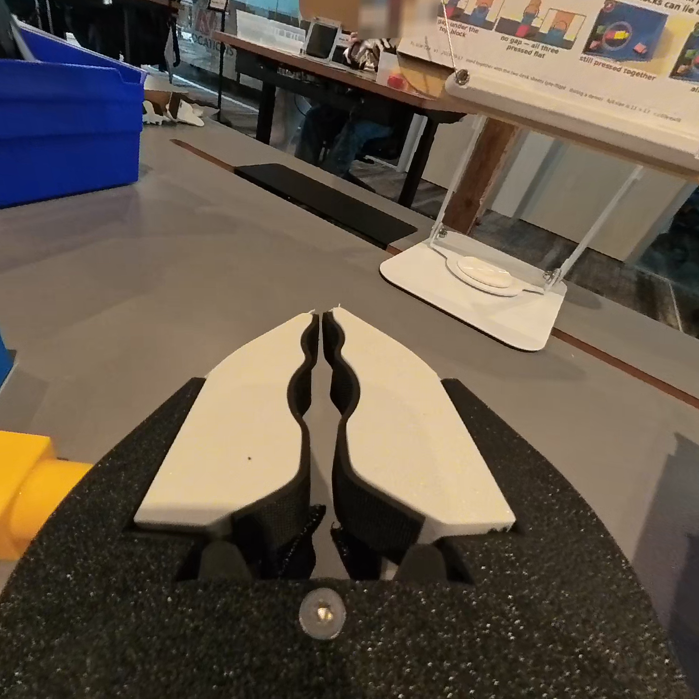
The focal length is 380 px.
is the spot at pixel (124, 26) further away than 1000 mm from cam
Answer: yes
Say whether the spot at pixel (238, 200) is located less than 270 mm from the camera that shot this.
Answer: no
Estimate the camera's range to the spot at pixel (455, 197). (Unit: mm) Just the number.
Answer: 2436
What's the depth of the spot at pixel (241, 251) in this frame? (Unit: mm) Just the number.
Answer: 345
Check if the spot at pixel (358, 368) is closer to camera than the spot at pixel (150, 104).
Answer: yes
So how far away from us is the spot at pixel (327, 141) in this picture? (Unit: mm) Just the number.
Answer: 2129
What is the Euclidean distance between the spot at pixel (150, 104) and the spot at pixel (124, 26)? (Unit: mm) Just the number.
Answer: 2998
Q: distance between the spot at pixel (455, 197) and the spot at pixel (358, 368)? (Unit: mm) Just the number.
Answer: 2605
